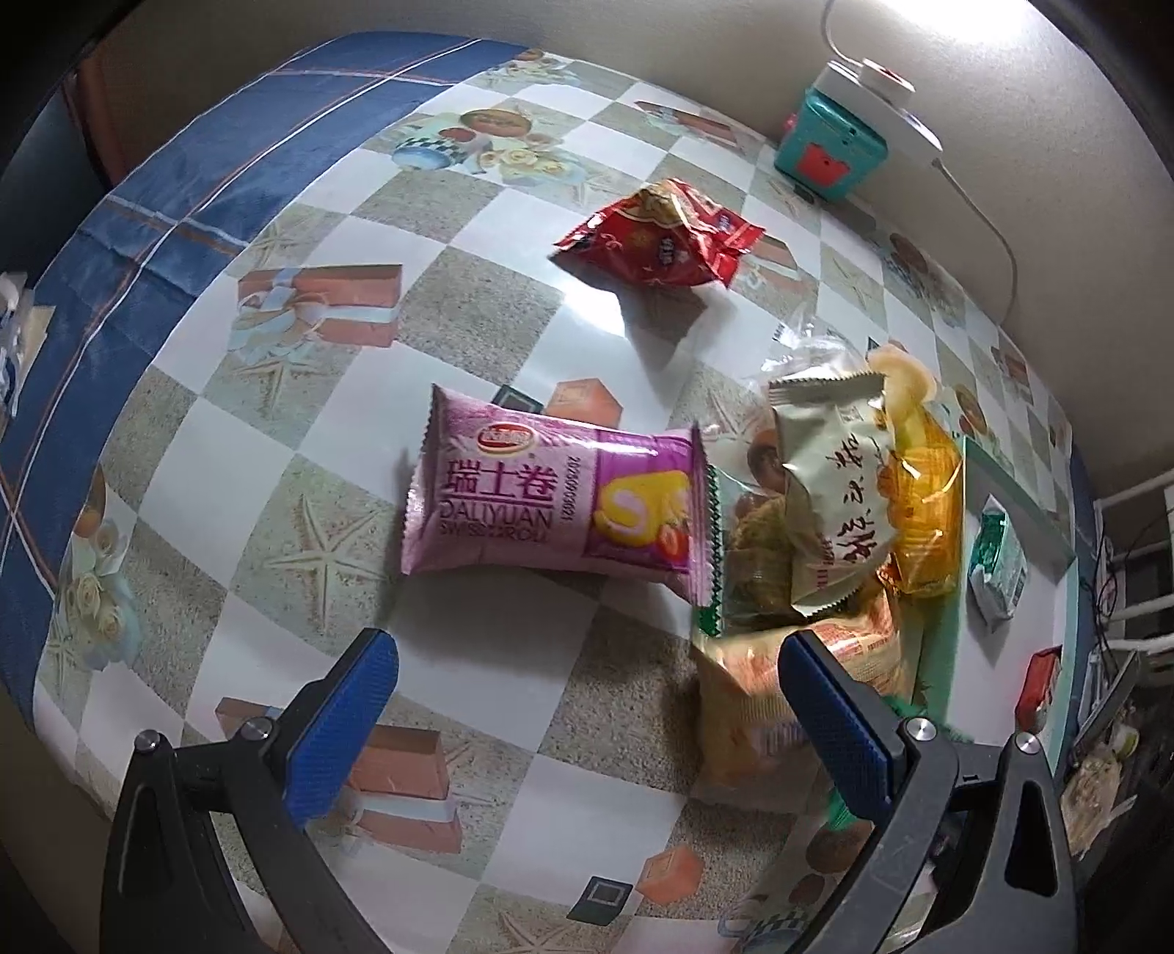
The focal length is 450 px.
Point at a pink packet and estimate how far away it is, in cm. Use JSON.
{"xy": [511, 488], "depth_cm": 13.4}
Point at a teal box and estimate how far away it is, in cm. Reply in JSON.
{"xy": [813, 160], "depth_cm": 26.3}
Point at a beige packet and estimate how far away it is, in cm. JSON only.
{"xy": [833, 428], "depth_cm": 14.8}
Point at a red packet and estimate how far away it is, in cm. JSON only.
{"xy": [666, 233], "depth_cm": 18.2}
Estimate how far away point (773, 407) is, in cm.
14.5
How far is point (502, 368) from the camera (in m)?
0.180
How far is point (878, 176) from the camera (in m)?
0.287
